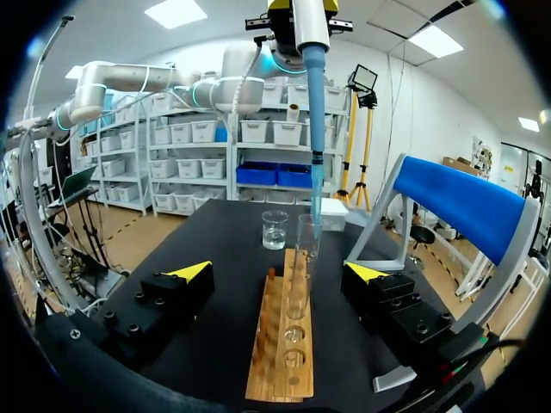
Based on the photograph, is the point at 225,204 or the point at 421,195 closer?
the point at 421,195

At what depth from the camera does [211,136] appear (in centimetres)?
173.5

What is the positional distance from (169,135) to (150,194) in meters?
1.01

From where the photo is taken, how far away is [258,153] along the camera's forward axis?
92.13 inches

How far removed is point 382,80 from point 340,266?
2731 mm

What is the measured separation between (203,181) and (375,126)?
7.660 ft

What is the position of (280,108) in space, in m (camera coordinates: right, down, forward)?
(0.008, -0.931, 1.657)

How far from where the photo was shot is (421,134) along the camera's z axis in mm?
2057

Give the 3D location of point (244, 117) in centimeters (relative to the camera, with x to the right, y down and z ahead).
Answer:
(-42.2, -103.3, 203.4)

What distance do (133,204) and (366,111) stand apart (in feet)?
11.91

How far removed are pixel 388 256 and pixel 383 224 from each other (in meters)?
2.26

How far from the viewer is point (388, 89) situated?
1.89 m

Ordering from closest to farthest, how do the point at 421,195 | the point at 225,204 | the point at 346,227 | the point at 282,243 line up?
the point at 421,195, the point at 282,243, the point at 346,227, the point at 225,204

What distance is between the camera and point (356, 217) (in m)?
0.60

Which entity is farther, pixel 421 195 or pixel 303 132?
pixel 303 132

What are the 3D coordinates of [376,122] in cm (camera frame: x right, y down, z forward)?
(133.6, -108.7, 207.0)

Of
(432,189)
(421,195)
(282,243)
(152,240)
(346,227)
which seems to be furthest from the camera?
(152,240)

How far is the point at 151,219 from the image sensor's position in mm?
2009

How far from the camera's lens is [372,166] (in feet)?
7.46

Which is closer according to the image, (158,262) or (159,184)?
(158,262)

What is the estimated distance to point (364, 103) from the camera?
1.70m

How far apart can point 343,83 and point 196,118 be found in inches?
79.03

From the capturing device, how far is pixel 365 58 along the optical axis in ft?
5.76
